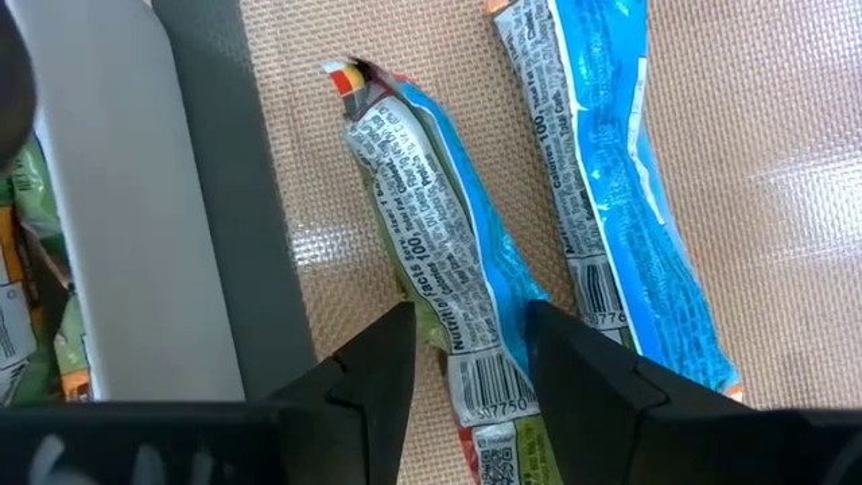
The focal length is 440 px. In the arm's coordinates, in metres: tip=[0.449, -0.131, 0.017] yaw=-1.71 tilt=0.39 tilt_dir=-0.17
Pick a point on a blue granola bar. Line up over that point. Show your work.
Blue granola bar: at (445, 256)
Spot straight below the gripper: (474, 322)
Gap right in the image ≈ -0.007 m
Gap up in the image ≈ 0.016 m
Image right, in the arm's axes = (cos(yaw), sin(yaw)) = (cos(-1.71), sin(-1.71)) = (-0.139, -0.990)
Image up, in the arm's axes = (-sin(yaw), cos(yaw)) = (0.990, -0.139)
Move = gap right * image right + gap up * image up = -0.007 * (-0.139, -0.990) + 0.016 * (0.990, -0.139) = (0.017, 0.005) m
Target = tip + move = (0.449, -0.131) + (0.017, 0.005) = (0.466, -0.126) m
Length of the move = sqrt(0.017^2 + 0.005^2) = 0.018 m
Lined up before the move (within 0.02 m)? 0.018 < 0.02, so yes
